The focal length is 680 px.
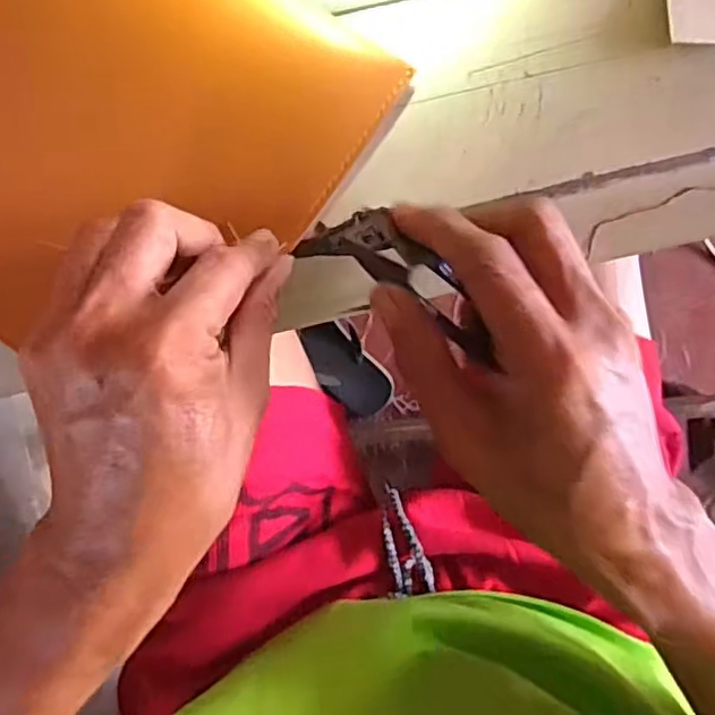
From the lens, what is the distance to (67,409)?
0.679 ft

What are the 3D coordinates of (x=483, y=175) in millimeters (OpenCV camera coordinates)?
(53, -78, 280)

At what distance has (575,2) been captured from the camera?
275 millimetres

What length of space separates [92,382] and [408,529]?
0.847 ft

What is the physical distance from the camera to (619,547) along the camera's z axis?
23.9 centimetres

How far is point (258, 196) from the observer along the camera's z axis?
0.883 feet

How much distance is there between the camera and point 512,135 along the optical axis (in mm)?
279

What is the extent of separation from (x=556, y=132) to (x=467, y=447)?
139 millimetres

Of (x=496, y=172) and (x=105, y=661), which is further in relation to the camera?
(x=496, y=172)

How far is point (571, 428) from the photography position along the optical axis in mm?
218

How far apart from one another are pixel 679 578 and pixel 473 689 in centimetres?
11.4

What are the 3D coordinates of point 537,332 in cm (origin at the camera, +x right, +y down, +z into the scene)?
(5.5, -0.9, 21.2)

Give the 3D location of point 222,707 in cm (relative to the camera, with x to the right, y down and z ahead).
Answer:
(-5.7, 14.3, 31.6)

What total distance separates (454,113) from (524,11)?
0.055m

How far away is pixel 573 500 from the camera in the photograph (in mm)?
229

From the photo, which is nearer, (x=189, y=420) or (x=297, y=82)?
(x=189, y=420)

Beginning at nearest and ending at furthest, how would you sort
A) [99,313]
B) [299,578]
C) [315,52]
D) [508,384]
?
[99,313] < [508,384] < [315,52] < [299,578]

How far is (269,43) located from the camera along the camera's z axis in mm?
262

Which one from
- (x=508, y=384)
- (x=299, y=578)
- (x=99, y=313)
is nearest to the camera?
(x=99, y=313)

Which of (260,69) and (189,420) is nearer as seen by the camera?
(189,420)

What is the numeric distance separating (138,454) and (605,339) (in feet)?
0.487

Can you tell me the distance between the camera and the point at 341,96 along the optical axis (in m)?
0.265

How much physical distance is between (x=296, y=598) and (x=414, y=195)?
24.8cm
